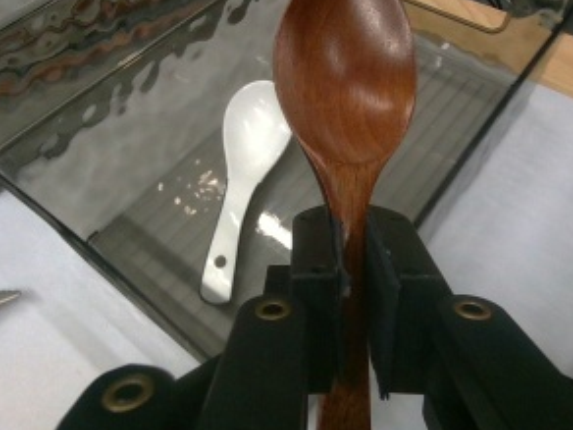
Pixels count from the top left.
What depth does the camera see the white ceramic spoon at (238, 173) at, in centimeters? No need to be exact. 24 cm
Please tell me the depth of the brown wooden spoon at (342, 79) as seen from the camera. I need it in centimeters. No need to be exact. 9 cm
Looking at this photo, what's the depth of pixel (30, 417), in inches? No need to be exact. 8 in
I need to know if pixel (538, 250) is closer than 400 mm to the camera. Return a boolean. true
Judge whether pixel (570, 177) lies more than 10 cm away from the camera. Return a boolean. true
